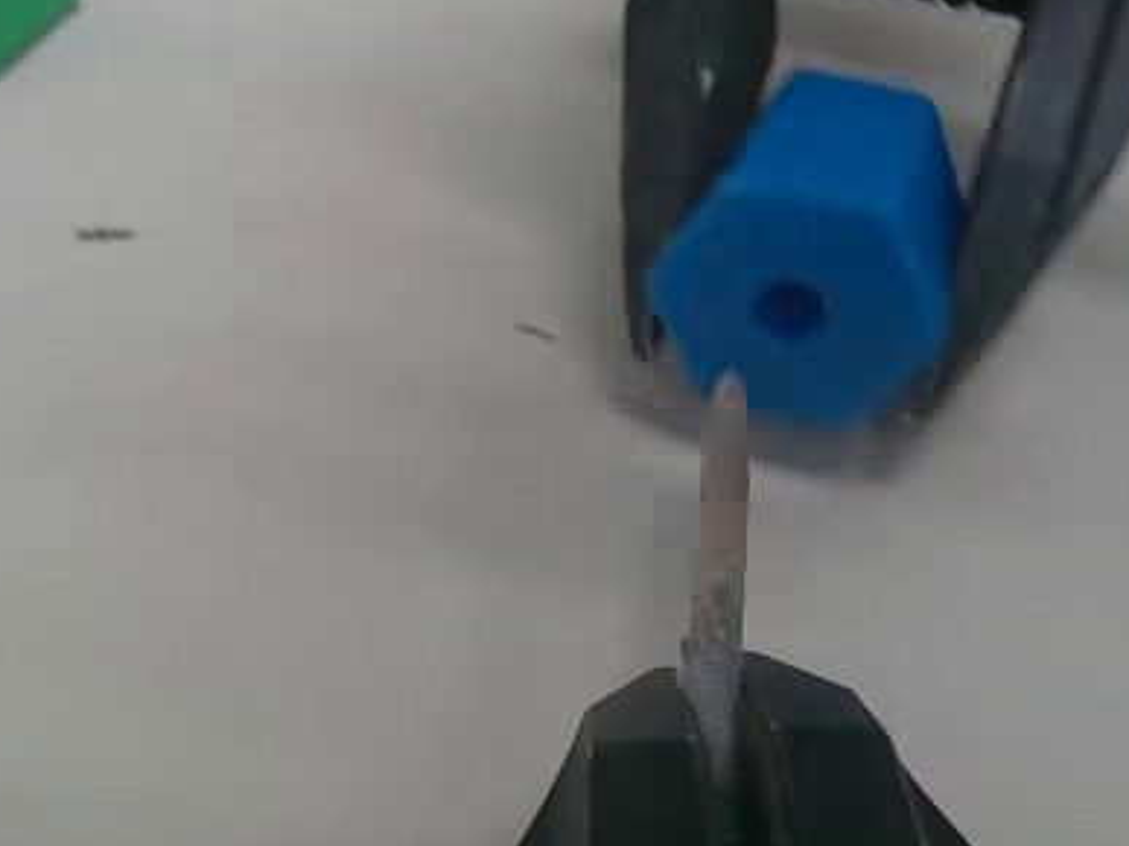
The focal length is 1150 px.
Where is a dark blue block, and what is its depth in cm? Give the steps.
Location: (806, 240)
Endpoints: (721, 179), (948, 339)
Span in the image = sqrt((948 - 721)**2 + (339 - 179)**2) = 278 px
True span ~ 3.1 cm
Distance from the camera = focal length * true span / span in the image = 1150 * 3.1 / 278 = 12.8 cm
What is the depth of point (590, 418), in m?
0.147
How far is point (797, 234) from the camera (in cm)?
12.5
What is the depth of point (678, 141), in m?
0.137
